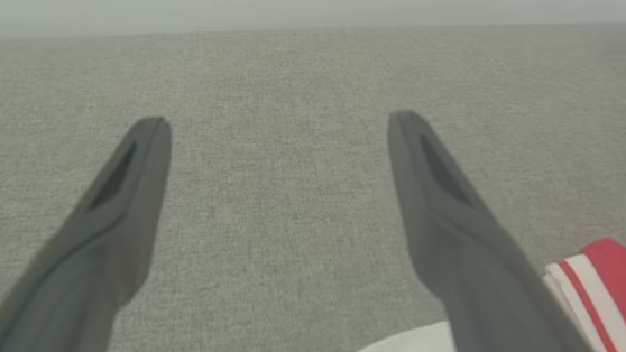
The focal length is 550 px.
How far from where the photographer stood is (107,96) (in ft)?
1.136

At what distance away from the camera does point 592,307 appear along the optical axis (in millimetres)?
242

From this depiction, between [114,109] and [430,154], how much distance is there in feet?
0.932

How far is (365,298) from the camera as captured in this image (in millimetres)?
243

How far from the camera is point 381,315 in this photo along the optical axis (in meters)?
0.237

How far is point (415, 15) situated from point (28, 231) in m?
0.497

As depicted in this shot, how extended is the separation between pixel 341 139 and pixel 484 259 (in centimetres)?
24.5

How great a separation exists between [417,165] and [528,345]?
0.033m

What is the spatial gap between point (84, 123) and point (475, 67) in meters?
0.267

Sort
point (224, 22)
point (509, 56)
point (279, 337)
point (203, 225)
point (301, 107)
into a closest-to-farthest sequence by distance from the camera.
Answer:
point (279, 337), point (203, 225), point (301, 107), point (509, 56), point (224, 22)

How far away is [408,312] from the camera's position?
0.239 m

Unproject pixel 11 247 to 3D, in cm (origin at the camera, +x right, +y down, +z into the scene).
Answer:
(-13.7, 3.2, 25.4)

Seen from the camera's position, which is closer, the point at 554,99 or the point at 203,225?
the point at 203,225

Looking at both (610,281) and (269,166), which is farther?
(269,166)

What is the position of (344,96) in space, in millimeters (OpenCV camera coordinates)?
(20, -51, 353)

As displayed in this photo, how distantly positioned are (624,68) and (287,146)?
267mm

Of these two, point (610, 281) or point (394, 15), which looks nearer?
point (610, 281)

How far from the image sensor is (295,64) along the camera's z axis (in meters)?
0.389

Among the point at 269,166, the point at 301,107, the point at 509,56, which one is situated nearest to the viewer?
the point at 269,166

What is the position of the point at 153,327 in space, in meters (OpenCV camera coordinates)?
(-0.064, 0.060, 0.229)

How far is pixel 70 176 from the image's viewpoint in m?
0.288

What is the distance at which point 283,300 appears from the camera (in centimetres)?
24.0

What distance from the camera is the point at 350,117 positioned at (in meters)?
0.337
